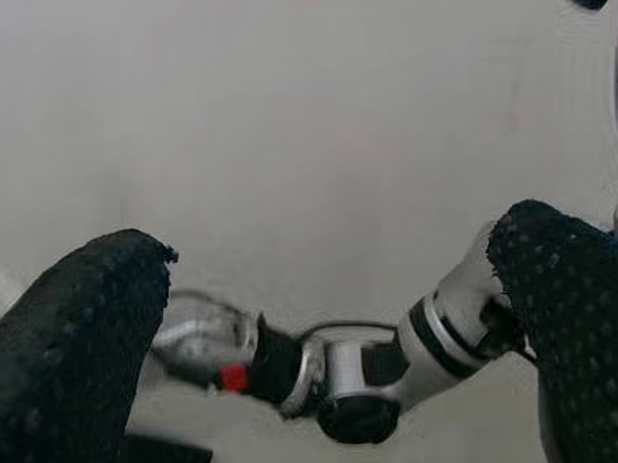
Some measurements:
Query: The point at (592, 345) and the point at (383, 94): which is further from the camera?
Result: Farther: the point at (383, 94)
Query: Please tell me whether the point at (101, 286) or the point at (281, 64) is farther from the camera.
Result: The point at (281, 64), by depth.
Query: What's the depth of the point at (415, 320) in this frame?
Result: 15.8 inches.
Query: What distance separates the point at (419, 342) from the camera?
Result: Estimated at 15.5 inches.
